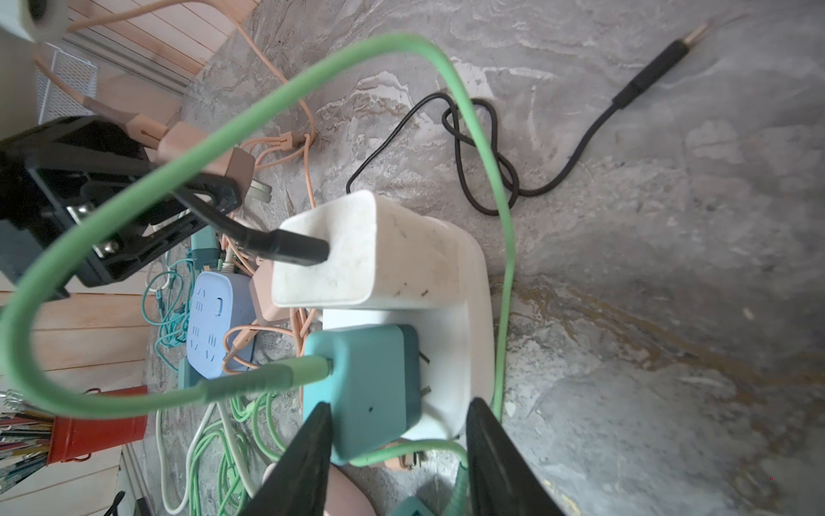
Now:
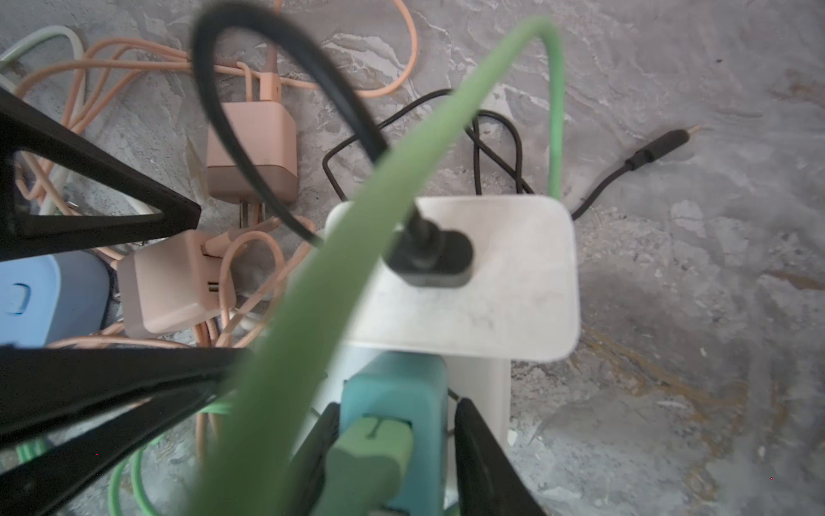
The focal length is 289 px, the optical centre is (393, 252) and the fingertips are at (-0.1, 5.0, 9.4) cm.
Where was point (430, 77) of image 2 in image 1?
[423, 87]
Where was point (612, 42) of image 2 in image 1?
out of view
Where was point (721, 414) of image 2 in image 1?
[784, 396]
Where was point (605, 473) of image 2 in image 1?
[614, 455]
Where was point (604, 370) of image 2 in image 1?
[606, 340]
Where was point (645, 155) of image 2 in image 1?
[632, 87]
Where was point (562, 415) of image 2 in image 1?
[560, 389]
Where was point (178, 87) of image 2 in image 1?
[280, 159]
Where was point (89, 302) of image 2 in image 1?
[247, 307]
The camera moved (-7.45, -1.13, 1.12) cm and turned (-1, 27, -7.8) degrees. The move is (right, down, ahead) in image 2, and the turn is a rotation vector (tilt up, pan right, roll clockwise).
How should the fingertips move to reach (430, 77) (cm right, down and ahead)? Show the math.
Match in image 1: (423, 87)
Lens distortion: small
Corrected for the turn = (423, 87) rotated by (1, -27, 7.8) degrees = (307, 69)
Shift in x = 307 - 430 = -123 px
Pixels from centre = 307 - 393 = -86 px
Depth = (focal length · move right - pixels from centre · move ahead) / shift = (289 · (-7.45) - (-86) · 1.12) / (-123) = (-2153.05 - (-96.32)) / (-123) = -2056.73 / (-123) = 16.7 cm
Right of the camera ≈ 2.2 cm
Down from the camera ≈ -9.5 cm
From the fingertips = (right, down, depth) - fingertips = (2.2, -9.5, 16.7) - (-0.1, 5.0, 9.4) = (2.3, -14.5, 7.3) cm
If I closed now, would that point be between the fingertips? no
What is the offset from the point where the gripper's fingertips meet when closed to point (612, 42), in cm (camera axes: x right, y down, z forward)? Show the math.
Match in image 1: out of view, so can't triangulate
Depth by eye ≈ 14.7 cm
Right of the camera ≈ 11.3 cm
Down from the camera ≈ -10.0 cm
From the fingertips = (right, down, depth) - fingertips = (11.3, -10.0, 14.7) - (-0.1, 5.0, 9.4) = (11.4, -15.0, 5.3) cm
If I closed now, would that point be between the fingertips? no
